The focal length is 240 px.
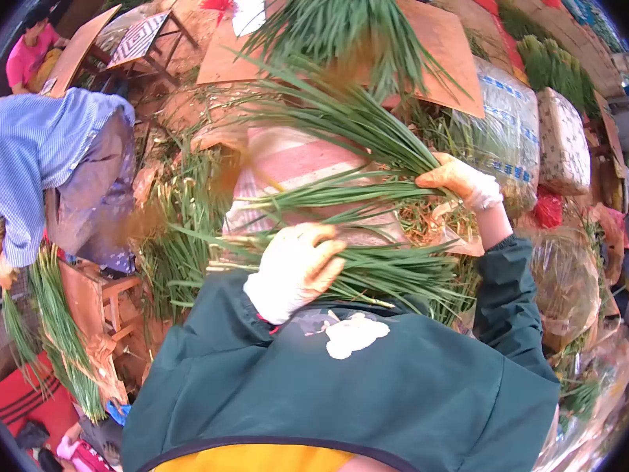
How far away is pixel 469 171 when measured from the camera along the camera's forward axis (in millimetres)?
307

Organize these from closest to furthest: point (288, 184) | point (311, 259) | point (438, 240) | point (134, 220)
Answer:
1. point (311, 259)
2. point (288, 184)
3. point (438, 240)
4. point (134, 220)

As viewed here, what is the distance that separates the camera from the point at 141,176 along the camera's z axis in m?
0.607

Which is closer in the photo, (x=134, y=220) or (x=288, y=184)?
(x=288, y=184)

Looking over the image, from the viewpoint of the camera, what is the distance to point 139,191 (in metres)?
0.594

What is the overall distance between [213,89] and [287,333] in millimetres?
990

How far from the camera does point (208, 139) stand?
676 millimetres

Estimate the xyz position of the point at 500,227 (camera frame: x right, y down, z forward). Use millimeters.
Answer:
(285, -12, 290)

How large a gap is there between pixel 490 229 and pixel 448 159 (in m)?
0.129

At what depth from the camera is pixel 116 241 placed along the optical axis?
0.626 m

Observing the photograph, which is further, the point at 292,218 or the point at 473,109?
the point at 473,109

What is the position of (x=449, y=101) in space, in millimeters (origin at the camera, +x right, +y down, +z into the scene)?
(300, -294, 410)

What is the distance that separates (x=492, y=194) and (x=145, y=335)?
53.11 inches

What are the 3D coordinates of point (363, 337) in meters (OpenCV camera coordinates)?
(0.052, 0.106, 0.234)

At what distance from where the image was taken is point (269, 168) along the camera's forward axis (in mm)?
357

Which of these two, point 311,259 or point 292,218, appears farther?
point 292,218

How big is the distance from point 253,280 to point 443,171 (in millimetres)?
315

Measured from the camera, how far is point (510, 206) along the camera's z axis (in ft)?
2.153

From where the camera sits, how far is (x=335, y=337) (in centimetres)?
23.4

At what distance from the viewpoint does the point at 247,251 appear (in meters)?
0.352

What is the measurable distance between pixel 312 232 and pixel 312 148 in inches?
5.57

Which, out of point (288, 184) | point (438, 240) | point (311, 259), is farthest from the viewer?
point (438, 240)

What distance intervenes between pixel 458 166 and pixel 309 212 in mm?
248
